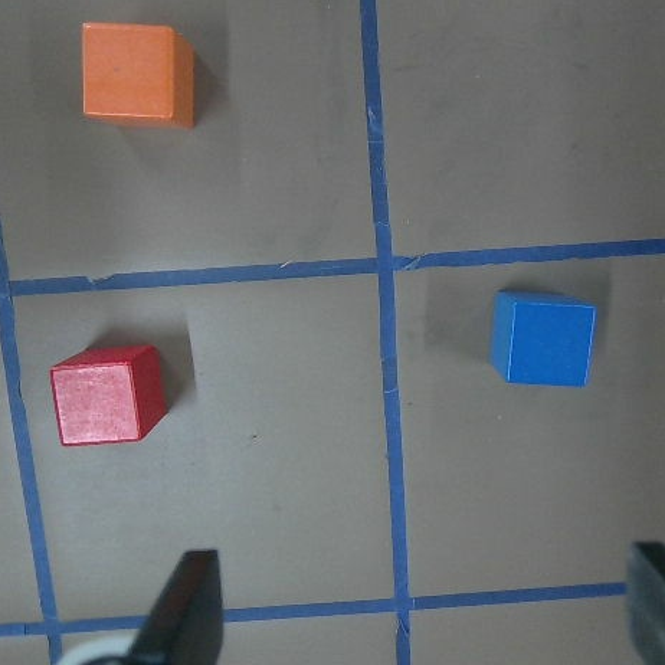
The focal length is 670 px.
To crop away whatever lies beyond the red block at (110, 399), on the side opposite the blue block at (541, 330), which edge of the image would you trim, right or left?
left

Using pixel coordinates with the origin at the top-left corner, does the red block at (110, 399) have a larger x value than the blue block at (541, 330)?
no

